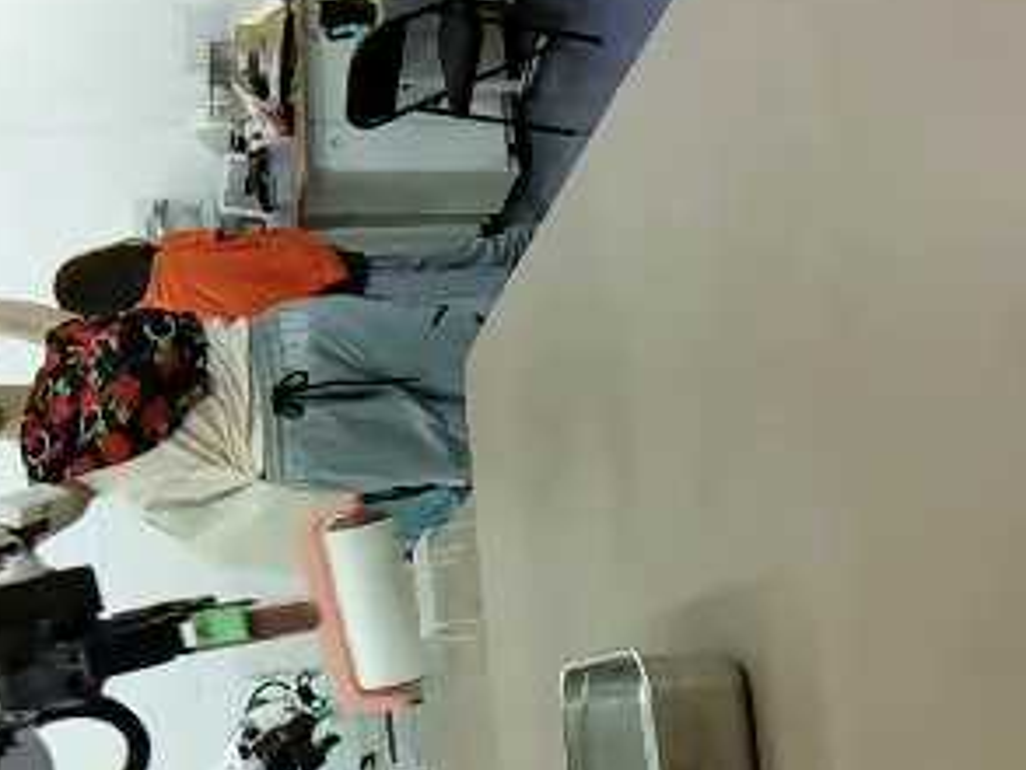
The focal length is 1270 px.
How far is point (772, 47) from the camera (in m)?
0.546
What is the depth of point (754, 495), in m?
0.608
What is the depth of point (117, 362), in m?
1.998
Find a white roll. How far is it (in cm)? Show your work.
Pixel: (372, 586)
Edge pixels: (358, 526), (394, 683)
Size in the image = sqrt((394 - 358)^2 + (683 - 526)^2) = 161 px
Actual size ≈ 9.7 cm
Distance from the camera = focal length * actual size / size in the image = 1270 * 9.7 / 161 = 76.5 cm
